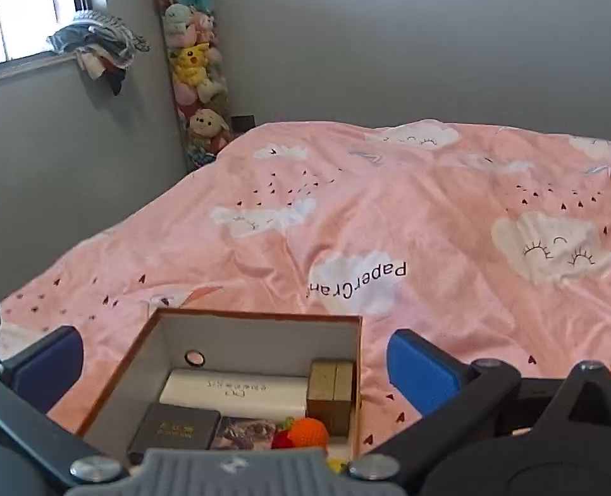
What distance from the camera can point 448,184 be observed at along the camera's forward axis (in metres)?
0.782

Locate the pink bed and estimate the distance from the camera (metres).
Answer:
(467, 205), 0.740 metres

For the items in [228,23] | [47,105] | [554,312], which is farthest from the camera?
[228,23]

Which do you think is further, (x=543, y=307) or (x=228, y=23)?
(x=228, y=23)

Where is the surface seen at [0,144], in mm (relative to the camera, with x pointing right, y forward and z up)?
(-1047, 1359, 351)

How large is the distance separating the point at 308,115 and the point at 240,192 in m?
1.382

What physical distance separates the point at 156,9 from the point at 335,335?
86.00 inches

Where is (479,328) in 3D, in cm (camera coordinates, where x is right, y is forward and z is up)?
(20.9, 53.3, -9.7)

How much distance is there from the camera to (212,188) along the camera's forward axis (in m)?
1.050

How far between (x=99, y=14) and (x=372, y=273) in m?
1.739

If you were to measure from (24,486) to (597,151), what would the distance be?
1.249 meters

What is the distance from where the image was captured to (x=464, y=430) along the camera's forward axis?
0.069 m

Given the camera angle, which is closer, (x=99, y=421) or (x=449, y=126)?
(x=99, y=421)

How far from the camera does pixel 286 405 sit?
477mm

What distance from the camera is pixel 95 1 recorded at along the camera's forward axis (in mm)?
1771

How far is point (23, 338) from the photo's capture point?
52.5 cm

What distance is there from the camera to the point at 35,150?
1.519m

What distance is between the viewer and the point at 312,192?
897 millimetres
